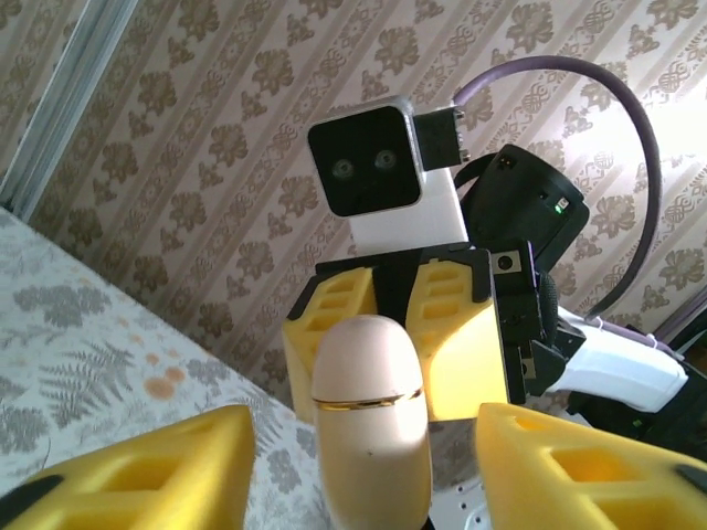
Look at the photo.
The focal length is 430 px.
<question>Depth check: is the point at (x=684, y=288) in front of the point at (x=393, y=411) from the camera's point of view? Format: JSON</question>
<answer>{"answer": false}</answer>
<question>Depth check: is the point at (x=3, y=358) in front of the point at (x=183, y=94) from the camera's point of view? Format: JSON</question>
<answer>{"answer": true}</answer>
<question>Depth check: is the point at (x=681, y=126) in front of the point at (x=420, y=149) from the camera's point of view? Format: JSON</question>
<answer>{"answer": false}</answer>
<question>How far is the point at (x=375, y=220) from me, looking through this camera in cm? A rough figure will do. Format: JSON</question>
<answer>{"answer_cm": 18}</answer>
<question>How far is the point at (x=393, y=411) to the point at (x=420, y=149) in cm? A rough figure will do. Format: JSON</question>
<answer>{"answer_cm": 12}</answer>
